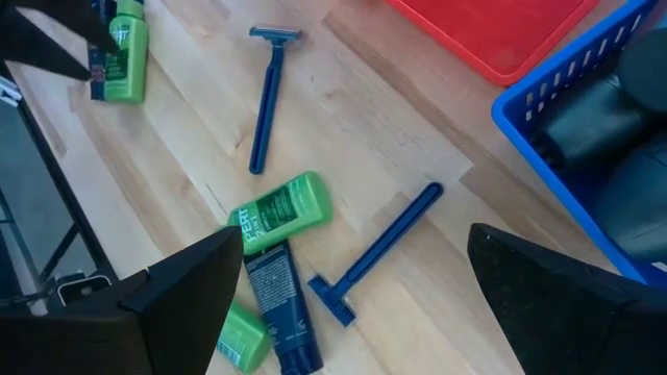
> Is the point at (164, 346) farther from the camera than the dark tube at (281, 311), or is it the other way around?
dark tube at (281, 311)
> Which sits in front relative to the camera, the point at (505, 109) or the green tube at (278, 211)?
point at (505, 109)
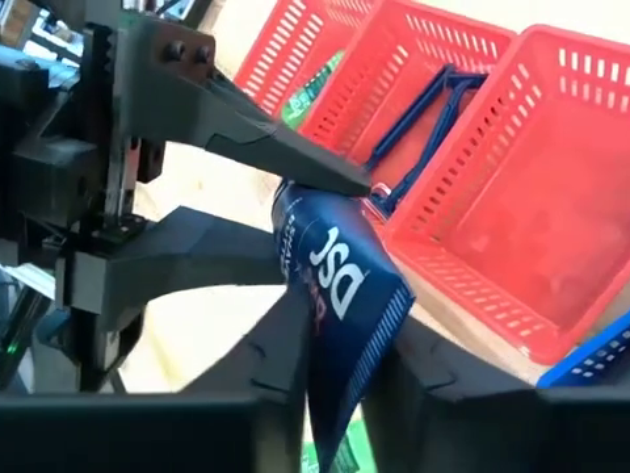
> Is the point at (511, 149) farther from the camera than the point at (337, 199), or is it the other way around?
point at (511, 149)
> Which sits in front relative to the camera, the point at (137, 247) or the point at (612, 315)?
point at (137, 247)
